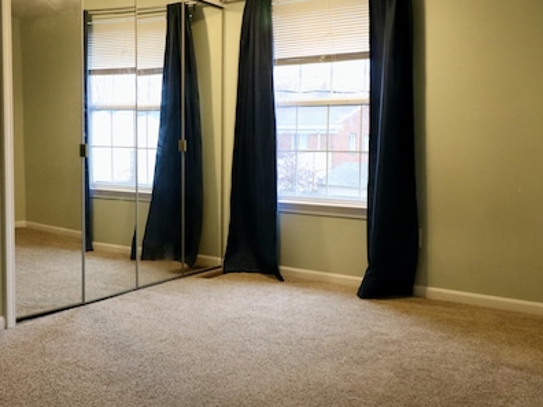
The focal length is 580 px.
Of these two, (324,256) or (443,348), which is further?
(324,256)

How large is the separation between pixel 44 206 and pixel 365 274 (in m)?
2.12

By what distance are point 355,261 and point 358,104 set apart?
114 centimetres

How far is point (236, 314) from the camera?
3.49m

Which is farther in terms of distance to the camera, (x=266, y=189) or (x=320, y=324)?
(x=266, y=189)

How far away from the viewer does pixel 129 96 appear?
3.90 metres

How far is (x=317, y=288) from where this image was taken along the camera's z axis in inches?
164

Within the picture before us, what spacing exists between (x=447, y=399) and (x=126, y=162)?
254 centimetres

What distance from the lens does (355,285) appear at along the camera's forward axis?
4212mm

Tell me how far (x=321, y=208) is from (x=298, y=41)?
1.27 m

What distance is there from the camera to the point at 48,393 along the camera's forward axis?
2358mm

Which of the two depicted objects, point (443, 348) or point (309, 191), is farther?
point (309, 191)

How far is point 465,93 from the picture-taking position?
3.75 m

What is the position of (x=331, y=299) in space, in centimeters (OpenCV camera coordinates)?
(40, 64, 387)

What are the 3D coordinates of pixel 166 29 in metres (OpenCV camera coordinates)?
(-0.76, -1.26, 4.17)

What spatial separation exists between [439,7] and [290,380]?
8.64ft

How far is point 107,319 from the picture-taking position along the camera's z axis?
335cm

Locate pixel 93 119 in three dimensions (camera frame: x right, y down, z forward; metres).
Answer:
(-1.12, -0.53, 3.66)

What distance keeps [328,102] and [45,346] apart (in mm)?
2547

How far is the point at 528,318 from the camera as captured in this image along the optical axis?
3512 mm

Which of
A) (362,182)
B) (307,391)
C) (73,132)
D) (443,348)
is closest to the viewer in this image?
(307,391)

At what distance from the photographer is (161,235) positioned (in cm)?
431

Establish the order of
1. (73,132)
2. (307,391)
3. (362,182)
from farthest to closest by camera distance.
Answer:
1. (362,182)
2. (73,132)
3. (307,391)
